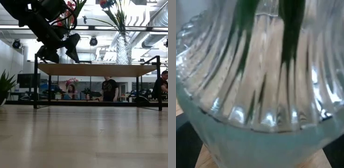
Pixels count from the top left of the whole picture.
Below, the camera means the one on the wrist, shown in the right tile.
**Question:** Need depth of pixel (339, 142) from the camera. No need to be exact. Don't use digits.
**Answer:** eight centimetres

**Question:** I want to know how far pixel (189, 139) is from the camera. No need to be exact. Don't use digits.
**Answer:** seven centimetres

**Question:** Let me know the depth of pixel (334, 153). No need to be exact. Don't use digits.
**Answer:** nine centimetres

